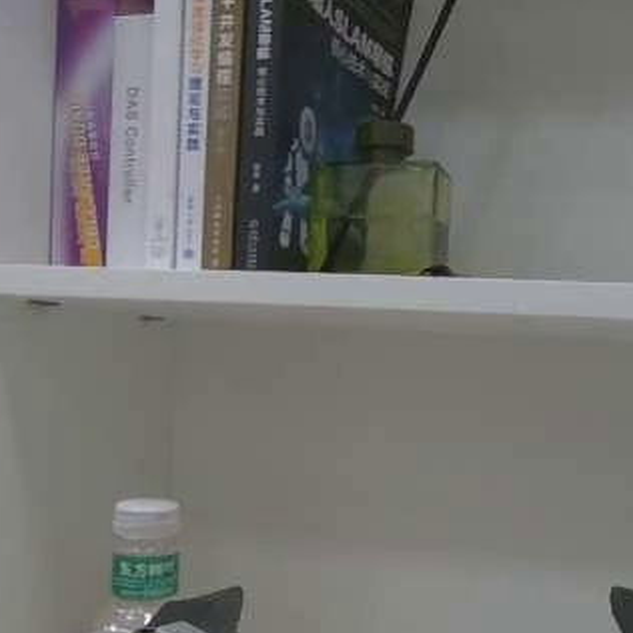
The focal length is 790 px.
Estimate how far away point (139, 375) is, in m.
0.647
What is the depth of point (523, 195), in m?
0.629
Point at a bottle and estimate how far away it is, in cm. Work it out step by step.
Location: (381, 205)
Edges: (313, 193), (449, 199)
Size in the image = √((449 - 313)² + (199 - 193)²) = 136 px
Physical size ≈ 9.3 cm
Depth = focal length · physical size / size in the image = 790 · 9.3 / 136 = 54.0 cm
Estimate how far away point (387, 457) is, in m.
0.663
